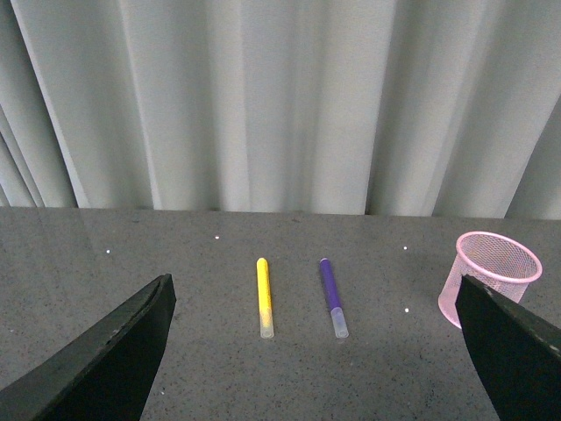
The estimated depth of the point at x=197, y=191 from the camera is 0.645 metres.
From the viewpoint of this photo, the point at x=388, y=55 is 0.495 metres away.
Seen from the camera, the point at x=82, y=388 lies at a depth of 0.061 metres.
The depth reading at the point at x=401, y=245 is 0.579 metres.
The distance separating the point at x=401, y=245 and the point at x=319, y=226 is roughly 0.141 metres.
